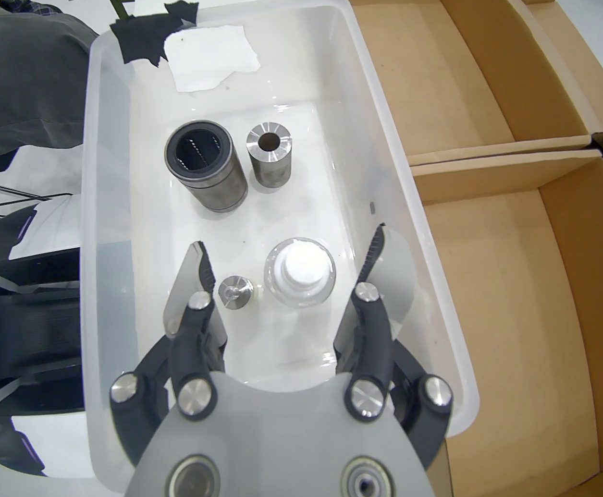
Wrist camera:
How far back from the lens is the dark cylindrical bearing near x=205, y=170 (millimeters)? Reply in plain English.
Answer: The depth of the dark cylindrical bearing near x=205, y=170 is 159 millimeters.
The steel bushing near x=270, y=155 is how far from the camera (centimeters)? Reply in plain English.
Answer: Relative to the camera, the steel bushing near x=270, y=155 sits at a depth of 18.3 centimeters.
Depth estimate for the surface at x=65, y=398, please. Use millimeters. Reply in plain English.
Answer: The surface at x=65, y=398 lies at roughly 393 millimeters from the camera.
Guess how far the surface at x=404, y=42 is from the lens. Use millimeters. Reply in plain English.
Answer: Along the camera's viewing axis, the surface at x=404, y=42 is 267 millimeters out.
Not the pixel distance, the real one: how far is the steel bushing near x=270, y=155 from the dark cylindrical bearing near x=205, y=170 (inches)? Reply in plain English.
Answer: Straight-line distance, the steel bushing near x=270, y=155 to the dark cylindrical bearing near x=205, y=170: 2.1 inches.
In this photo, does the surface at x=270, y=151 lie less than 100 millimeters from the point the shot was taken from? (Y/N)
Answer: N
